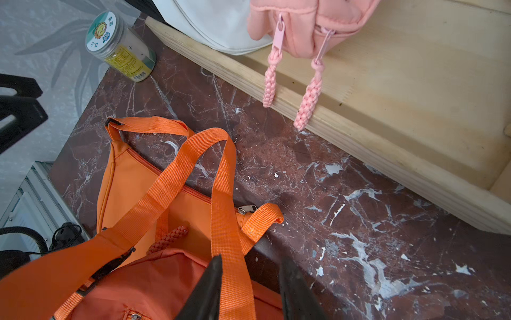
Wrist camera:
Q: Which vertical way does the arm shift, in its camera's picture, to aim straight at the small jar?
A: Up.
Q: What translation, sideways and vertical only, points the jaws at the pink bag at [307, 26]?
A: 0.046 m right, 0.115 m up.
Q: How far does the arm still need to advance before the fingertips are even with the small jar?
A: 0.303 m.
